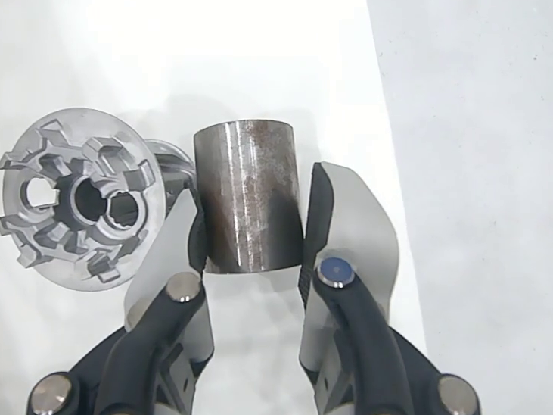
- the cylinder how wide
- Approx. 3.0 centimetres.
- how far the cylinder at (x=246, y=163) from the toothed metal hub at (x=85, y=205)
- Approx. 5.6 centimetres.
- How long is it, the cylinder?
- Approx. 4.4 centimetres.
